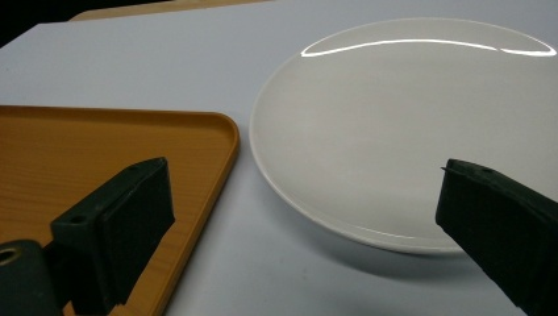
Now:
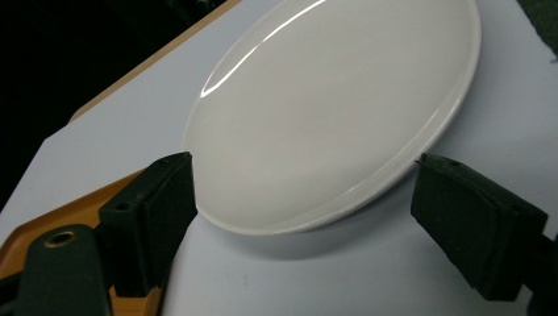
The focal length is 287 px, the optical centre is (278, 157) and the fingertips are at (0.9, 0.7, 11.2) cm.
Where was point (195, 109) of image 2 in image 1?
[286, 65]
